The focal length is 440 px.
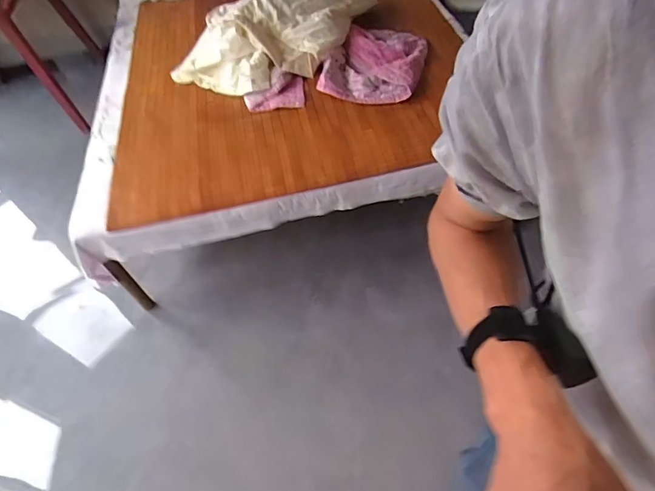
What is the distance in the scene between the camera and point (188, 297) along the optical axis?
1.856 metres

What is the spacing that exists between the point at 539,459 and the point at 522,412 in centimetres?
3.7

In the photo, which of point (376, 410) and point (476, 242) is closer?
point (476, 242)

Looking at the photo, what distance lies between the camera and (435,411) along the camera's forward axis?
145.3 centimetres

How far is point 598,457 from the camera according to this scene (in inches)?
11.20

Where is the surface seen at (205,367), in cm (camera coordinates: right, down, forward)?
(-45.6, 45.6, 164.0)

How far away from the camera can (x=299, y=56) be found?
1690mm

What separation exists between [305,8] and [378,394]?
1471mm

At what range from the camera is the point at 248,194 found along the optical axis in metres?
1.553

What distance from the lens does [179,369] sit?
163.1 cm

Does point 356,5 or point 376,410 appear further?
point 356,5

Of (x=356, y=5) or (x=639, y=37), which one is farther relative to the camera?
(x=356, y=5)

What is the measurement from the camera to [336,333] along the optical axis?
165.3 cm

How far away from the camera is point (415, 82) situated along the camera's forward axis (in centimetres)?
161.0

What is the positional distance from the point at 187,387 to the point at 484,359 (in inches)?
57.47

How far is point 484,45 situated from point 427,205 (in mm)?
1572

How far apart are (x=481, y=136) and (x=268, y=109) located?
144.4cm

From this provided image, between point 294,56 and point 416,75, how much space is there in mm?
472

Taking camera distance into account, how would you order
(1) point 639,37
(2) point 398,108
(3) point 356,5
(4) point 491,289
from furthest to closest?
(3) point 356,5 → (2) point 398,108 → (4) point 491,289 → (1) point 639,37

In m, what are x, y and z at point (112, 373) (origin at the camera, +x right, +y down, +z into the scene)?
(-0.801, 0.475, 1.635)

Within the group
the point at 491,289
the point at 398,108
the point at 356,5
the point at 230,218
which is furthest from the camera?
the point at 356,5

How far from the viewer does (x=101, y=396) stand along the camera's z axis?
5.192 feet

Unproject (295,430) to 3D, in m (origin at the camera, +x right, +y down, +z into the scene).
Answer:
(-0.111, 0.632, 1.498)
